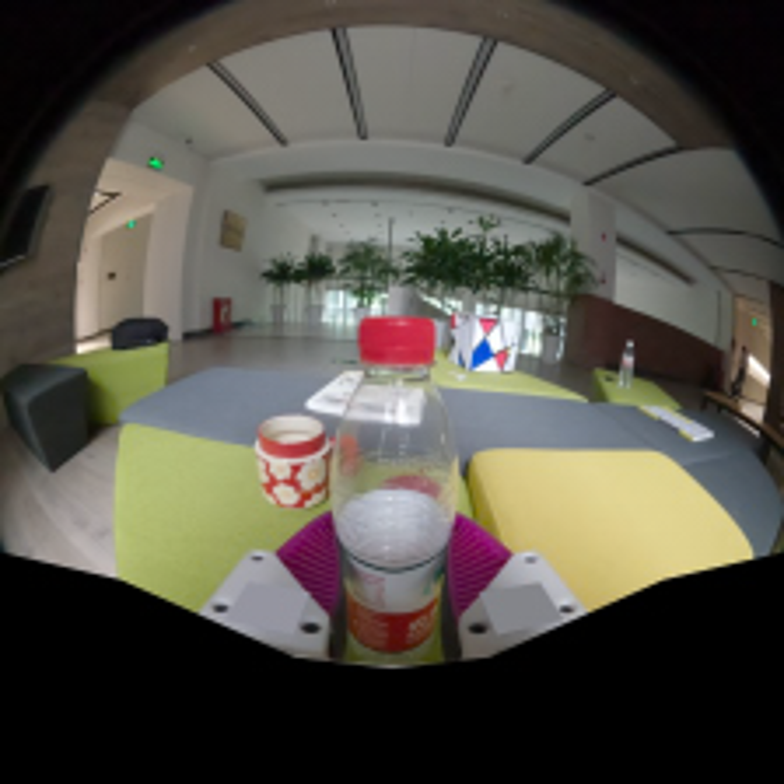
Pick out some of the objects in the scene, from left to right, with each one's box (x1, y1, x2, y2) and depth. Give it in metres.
1. red fire extinguisher box: [214, 298, 231, 332], 4.510 m
2. red floral cup: [256, 416, 332, 508], 0.309 m
3. green potted plant: [259, 252, 298, 322], 5.745 m
4. green potted plant: [294, 252, 336, 322], 5.699 m
5. green potted plant: [340, 242, 399, 322], 5.879 m
6. colorful patterned box: [448, 315, 522, 371], 1.096 m
7. green potted plant: [532, 234, 598, 364], 3.655 m

